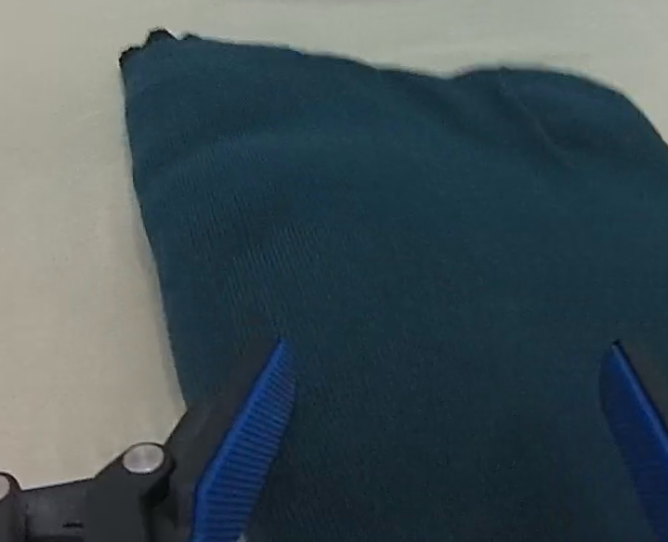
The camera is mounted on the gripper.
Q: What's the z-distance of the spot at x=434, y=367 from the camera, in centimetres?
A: Roughly 17.0 centimetres
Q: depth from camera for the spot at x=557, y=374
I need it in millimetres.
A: Roughly 174 millimetres
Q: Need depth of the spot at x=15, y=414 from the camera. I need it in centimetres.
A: Roughly 17.0 centimetres
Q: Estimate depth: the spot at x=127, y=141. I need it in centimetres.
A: Roughly 25.3 centimetres
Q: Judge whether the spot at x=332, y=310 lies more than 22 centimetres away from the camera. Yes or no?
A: No
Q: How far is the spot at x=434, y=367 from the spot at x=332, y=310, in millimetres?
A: Roughly 36 millimetres
